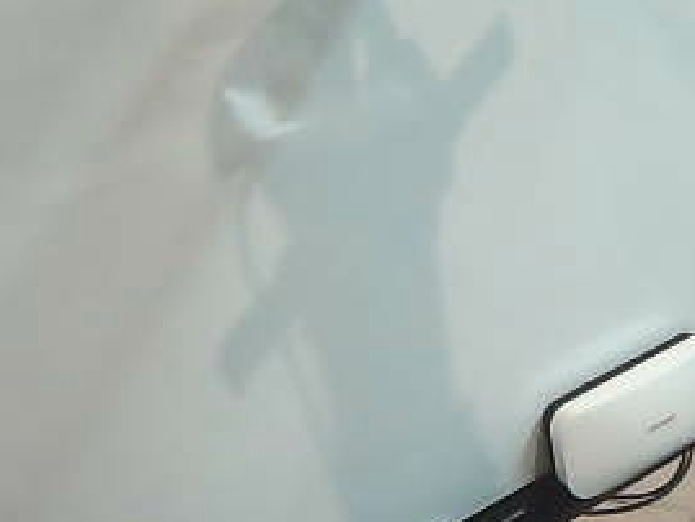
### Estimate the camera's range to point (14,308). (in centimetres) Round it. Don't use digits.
fifty-three centimetres

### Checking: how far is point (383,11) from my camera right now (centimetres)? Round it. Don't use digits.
fifty-seven centimetres

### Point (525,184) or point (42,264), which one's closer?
point (42,264)

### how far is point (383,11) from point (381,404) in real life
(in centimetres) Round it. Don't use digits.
twenty-two centimetres

